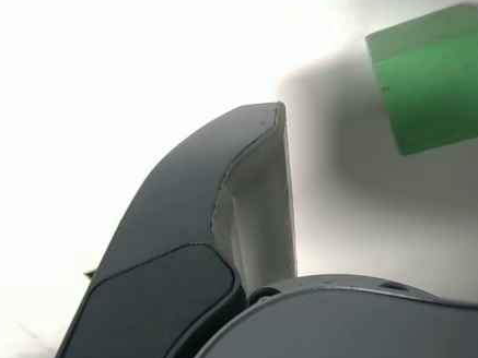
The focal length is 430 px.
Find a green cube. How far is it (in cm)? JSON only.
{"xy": [440, 78], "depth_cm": 14.6}
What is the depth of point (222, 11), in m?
0.182
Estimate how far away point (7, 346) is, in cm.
31.1
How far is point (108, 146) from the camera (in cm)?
22.0
